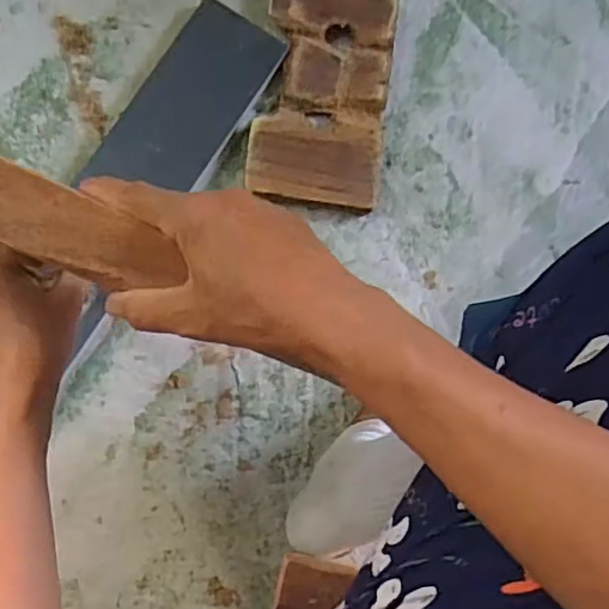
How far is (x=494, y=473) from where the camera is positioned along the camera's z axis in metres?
0.289

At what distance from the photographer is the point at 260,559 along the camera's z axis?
0.600m

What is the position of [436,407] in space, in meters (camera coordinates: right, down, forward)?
(0.056, 0.044, 0.293)

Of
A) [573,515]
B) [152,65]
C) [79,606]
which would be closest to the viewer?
[573,515]

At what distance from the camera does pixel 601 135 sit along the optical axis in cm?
68.7

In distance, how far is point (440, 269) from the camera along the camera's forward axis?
661mm

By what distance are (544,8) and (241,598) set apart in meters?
0.630

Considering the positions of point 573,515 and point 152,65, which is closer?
point 573,515

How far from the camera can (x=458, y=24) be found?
26.62 inches

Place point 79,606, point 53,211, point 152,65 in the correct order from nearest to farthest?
point 53,211 → point 79,606 → point 152,65

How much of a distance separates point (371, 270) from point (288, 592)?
0.986 ft

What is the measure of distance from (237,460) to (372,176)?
29.0 centimetres

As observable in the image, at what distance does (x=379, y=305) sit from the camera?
31.4 cm

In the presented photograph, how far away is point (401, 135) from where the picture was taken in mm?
663

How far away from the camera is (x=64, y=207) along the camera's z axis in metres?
0.323

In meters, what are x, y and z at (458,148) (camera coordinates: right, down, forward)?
(0.148, -0.150, 0.671)

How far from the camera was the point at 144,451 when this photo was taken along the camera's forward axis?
1.974 ft

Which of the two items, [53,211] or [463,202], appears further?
[463,202]

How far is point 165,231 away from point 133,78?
371 millimetres

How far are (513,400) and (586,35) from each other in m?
0.533

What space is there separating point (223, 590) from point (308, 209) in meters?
0.355

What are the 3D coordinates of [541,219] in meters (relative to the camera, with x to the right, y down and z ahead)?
(0.228, -0.082, 0.673)
